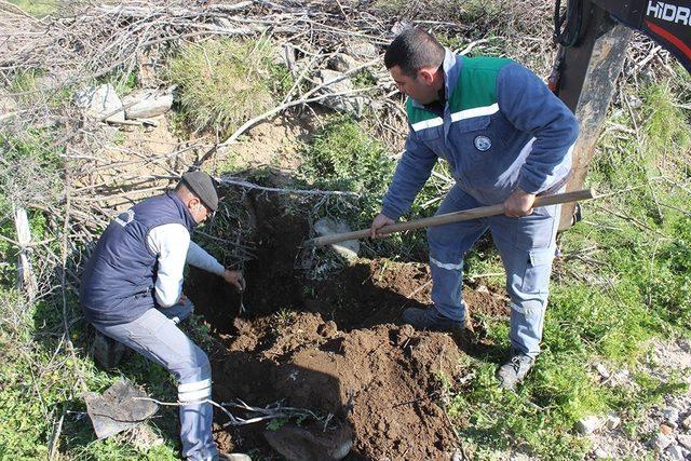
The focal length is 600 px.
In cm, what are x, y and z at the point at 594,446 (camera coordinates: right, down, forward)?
(151, 131, 367)

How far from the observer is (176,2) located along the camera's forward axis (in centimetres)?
620

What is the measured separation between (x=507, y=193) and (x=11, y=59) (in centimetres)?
473

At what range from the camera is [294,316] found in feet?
15.6

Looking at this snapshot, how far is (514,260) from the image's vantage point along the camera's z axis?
3.77 m

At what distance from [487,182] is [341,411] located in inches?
65.3

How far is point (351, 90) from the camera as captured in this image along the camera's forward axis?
574 cm

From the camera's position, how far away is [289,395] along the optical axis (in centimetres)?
391

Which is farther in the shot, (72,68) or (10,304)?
(72,68)

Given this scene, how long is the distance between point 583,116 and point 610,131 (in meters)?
2.40

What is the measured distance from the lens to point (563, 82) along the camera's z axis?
421cm

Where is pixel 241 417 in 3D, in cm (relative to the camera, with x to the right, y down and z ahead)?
(-69, 124, 401)

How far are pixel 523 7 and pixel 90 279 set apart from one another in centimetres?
525

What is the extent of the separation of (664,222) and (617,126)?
116cm

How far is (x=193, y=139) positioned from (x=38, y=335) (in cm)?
215

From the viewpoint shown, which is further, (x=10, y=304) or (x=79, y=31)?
(x=79, y=31)

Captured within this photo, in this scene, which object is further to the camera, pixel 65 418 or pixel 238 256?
pixel 238 256

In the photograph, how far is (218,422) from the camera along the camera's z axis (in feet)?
13.1

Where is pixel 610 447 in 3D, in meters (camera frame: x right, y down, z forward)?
(1.62, 1.32, 3.68)

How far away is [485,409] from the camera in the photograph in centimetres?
382

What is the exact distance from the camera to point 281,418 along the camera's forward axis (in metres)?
3.83
